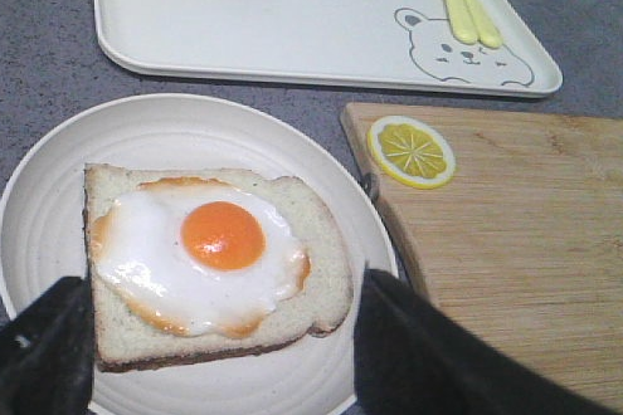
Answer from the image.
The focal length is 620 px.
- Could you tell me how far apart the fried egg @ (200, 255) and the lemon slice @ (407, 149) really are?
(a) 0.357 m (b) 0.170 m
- b
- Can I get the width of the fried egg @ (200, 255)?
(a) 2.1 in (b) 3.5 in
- b
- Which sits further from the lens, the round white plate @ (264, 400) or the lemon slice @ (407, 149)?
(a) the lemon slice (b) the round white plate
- a
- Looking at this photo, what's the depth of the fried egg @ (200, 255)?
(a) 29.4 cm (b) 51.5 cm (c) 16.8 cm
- a
